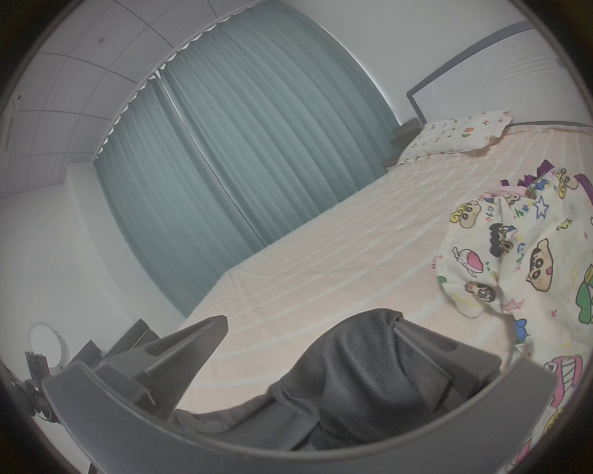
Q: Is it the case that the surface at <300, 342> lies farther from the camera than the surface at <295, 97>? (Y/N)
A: N
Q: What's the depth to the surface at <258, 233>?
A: 1.45 meters
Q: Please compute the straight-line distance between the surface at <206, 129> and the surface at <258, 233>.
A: 1.11 meters
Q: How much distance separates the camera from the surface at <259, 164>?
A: 1.28 meters
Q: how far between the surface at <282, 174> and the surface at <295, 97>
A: 0.71 meters
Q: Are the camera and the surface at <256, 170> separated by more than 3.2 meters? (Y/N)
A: N
